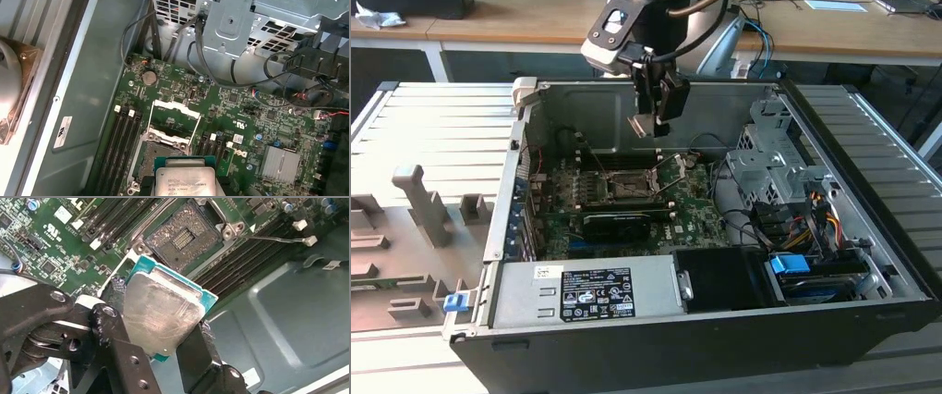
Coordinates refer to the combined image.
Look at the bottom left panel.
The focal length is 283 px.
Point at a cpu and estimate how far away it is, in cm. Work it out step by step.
Position in the image: (162, 314)
Endpoints: (125, 291), (191, 330)
Size in the image = √((191 − 125)² + (330 − 291)²) = 77 px
Real size ≈ 4.1 cm
Distance from the camera = focal length × real size / size in the image = 283 × 4.1 / 77 = 15.1 cm
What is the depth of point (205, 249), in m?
0.28
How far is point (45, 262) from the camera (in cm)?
29.2
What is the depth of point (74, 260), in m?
0.29
